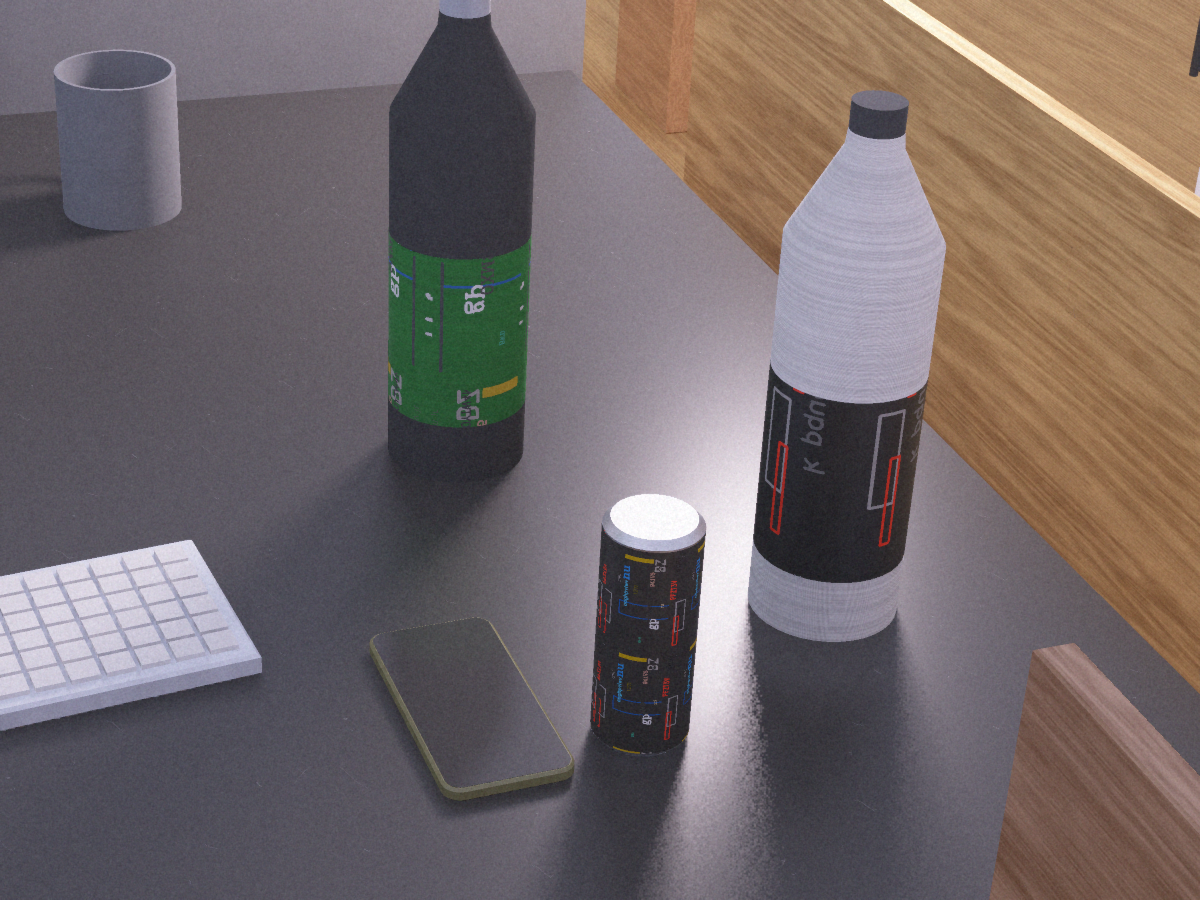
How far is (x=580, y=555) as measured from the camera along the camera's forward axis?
4.419 ft

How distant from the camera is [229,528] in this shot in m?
1.354

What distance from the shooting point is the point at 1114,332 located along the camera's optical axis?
152.6cm

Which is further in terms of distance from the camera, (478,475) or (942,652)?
(478,475)

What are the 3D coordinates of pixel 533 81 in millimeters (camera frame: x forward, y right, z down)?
(2062, -61, -340)

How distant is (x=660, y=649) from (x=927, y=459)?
15.50 inches

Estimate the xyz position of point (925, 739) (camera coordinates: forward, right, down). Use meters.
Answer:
(1.202, 0.175, 0.156)

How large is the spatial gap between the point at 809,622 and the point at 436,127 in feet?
1.180

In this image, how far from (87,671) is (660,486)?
1.318 feet

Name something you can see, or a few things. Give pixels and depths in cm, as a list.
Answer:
- mug [118, 139]: 169.0 cm

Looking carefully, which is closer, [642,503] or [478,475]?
[642,503]

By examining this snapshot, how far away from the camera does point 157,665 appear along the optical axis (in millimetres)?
1201

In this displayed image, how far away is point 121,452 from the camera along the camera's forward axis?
1428 mm

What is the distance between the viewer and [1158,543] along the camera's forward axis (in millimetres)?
1509

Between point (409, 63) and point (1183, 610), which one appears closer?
point (1183, 610)

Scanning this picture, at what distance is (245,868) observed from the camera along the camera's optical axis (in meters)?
1.082

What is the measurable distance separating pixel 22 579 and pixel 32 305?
1.277 feet

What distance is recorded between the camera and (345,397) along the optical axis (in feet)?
4.945
